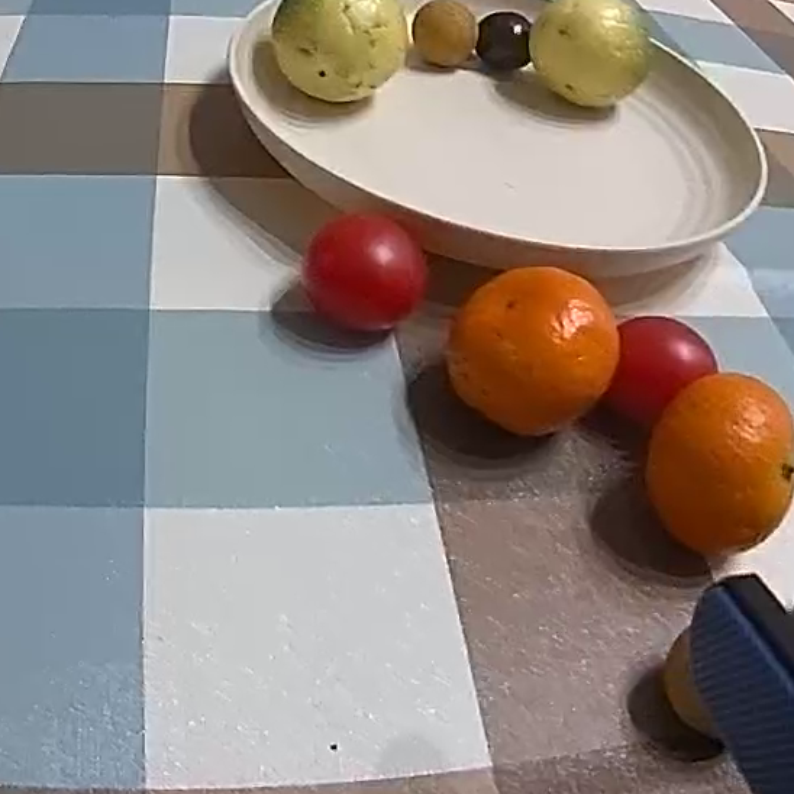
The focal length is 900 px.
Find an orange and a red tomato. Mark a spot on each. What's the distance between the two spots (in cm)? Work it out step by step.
Orange: pixel (533, 341), depth ≈ 19.8 cm
Red tomato: pixel (364, 268), depth ≈ 22.5 cm
Gap in the image plane ≈ 4.1 cm
Depth gap = 22.5 - 19.8 = 2.7 cm
Total distance = √(gap in the image plane² + depth gap²) = √(4.1² + 2.7²) = 4.9 cm
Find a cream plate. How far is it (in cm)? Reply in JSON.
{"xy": [486, 164], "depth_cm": 30.7}
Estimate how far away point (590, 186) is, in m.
0.306
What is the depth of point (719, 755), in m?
0.157
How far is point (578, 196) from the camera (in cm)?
30.0
